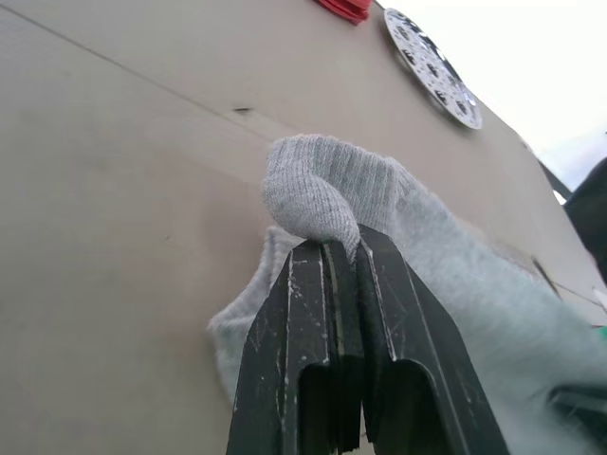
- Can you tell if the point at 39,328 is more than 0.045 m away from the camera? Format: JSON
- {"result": true}
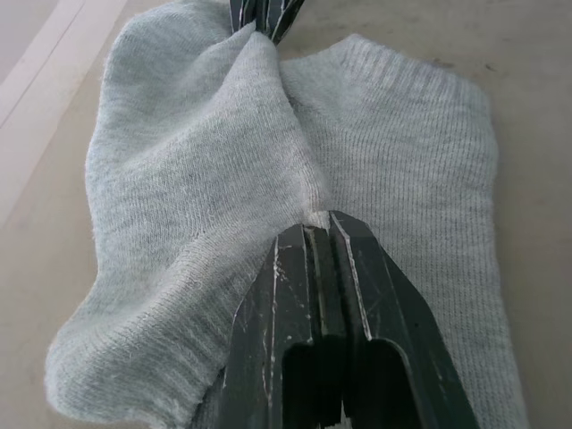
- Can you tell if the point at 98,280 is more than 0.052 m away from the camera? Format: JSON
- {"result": true}
